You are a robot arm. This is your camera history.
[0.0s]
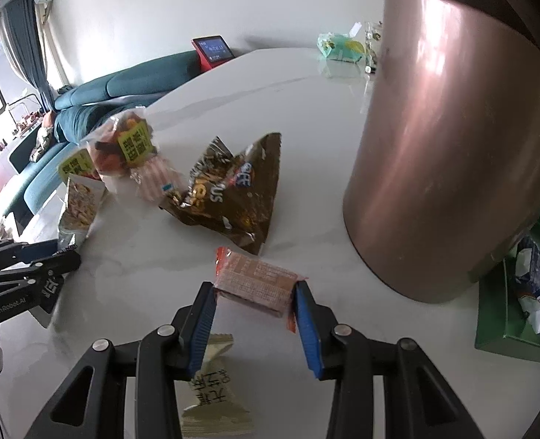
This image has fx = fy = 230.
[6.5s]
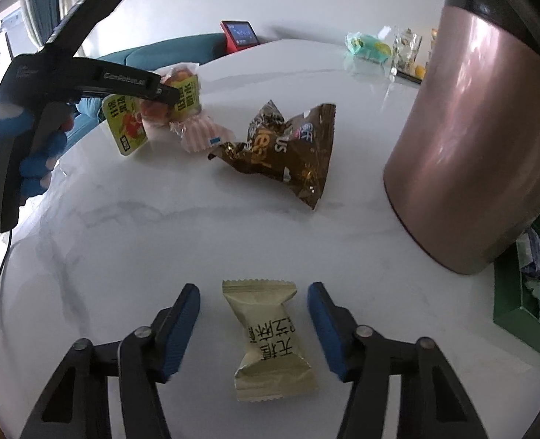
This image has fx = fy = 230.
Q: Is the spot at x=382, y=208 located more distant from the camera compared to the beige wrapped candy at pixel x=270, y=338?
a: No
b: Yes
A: b: Yes
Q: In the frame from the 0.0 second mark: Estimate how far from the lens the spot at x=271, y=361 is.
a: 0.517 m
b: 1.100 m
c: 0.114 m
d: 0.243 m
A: c: 0.114 m
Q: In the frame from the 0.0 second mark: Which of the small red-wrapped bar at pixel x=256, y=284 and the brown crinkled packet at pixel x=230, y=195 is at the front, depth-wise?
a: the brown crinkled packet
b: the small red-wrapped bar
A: b: the small red-wrapped bar
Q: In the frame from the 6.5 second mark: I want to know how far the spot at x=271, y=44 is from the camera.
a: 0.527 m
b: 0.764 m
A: a: 0.527 m
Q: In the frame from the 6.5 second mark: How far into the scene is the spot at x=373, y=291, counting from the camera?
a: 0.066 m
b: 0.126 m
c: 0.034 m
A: b: 0.126 m
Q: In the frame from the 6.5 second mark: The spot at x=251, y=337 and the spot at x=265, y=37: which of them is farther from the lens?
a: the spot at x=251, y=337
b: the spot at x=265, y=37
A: b: the spot at x=265, y=37
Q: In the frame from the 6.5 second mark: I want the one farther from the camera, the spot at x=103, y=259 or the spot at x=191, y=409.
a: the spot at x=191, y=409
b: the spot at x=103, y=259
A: b: the spot at x=103, y=259
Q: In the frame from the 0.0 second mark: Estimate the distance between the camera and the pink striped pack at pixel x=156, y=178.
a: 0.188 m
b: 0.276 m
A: a: 0.188 m
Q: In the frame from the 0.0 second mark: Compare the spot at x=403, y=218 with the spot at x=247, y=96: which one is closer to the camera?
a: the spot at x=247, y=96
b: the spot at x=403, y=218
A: b: the spot at x=403, y=218
